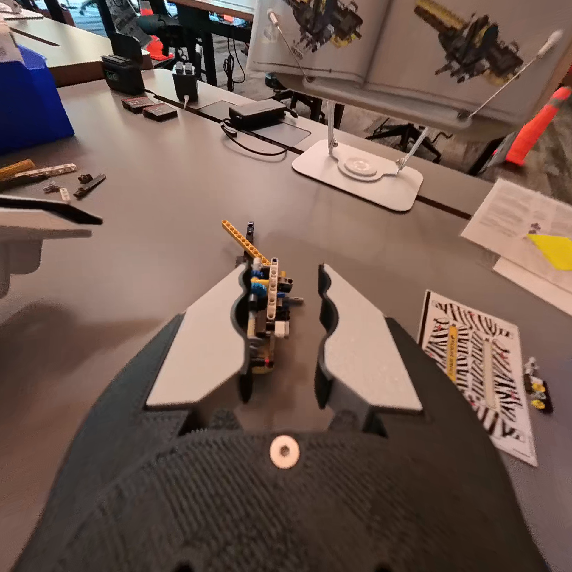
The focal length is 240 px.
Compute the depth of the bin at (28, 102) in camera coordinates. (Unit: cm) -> 35.6 centimetres
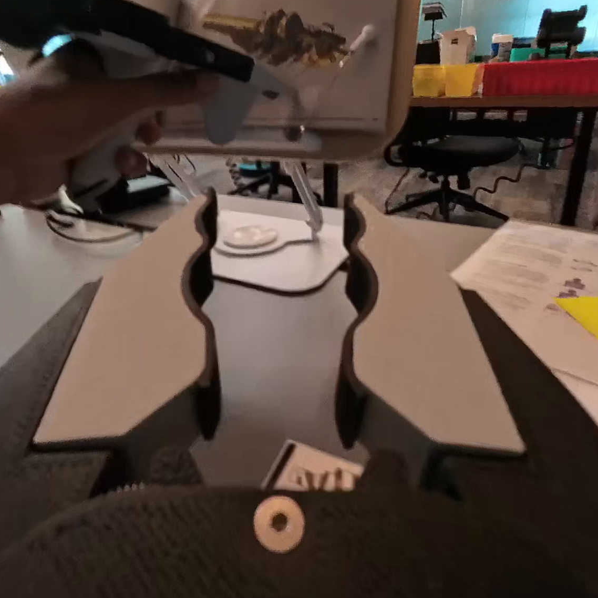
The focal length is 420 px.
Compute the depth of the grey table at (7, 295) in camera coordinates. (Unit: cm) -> 38.6 centimetres
